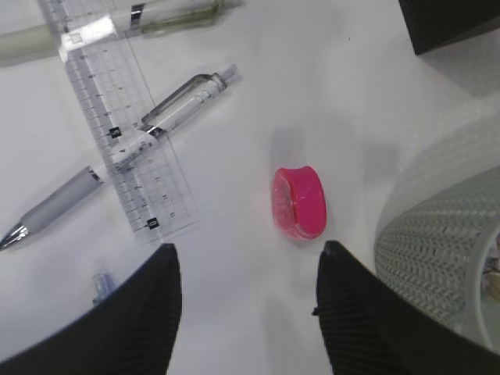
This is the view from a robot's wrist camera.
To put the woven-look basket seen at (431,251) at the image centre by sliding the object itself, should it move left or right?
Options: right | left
left
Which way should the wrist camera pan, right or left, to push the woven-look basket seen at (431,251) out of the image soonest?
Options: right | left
left
